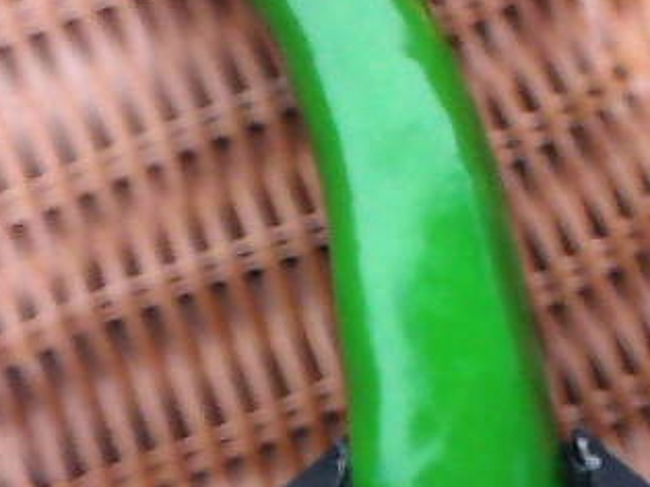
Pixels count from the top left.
Please estimate how far the glossy pepper @ (413, 296) lies from the spot at (632, 182).
[A] 0.04 m
[B] 0.06 m
[C] 0.02 m
[D] 0.09 m
[B]
Please estimate how far the spot at (448, 178) lies from the spot at (211, 195).
[A] 0.10 m
[B] 0.07 m
[C] 0.05 m
[C]
Please estimate how far the spot at (430, 465) lies from the spot at (170, 370).
[A] 0.12 m
[B] 0.06 m
[C] 0.08 m
[B]
Please estimate how far the spot at (122, 421) lies from the spot at (147, 116).
[A] 0.11 m
[B] 0.05 m
[C] 0.07 m
[B]
which is nearer, the spot at (147, 116) or the glossy pepper @ (413, 296)
[A] the spot at (147, 116)
[B] the glossy pepper @ (413, 296)
[B]
What depth does the camera see the spot at (122, 421) at?
[A] 0.05 m
[B] 0.15 m
[C] 0.03 m
[D] 0.08 m
[B]
The spot at (170, 370) or the spot at (430, 465): which one is nearer the camera?
[A] the spot at (170, 370)
[B] the spot at (430, 465)
[B]
Check whether the distance from the camera to the spot at (448, 178) is below 0.24 m.
[A] No
[B] Yes
[B]
